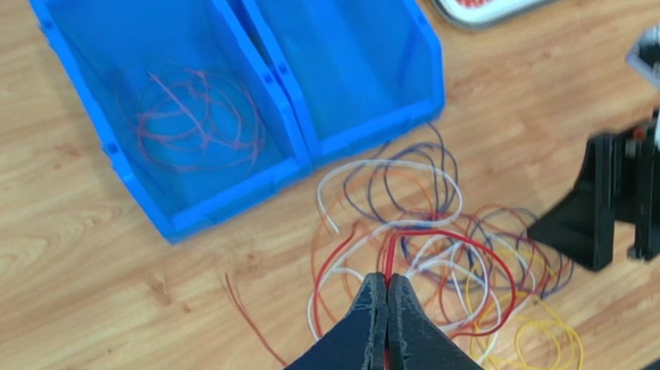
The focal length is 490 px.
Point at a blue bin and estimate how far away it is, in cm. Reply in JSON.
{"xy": [143, 31], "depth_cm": 51.4}
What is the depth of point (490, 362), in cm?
49.3
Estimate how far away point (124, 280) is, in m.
0.47
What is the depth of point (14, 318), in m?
0.45
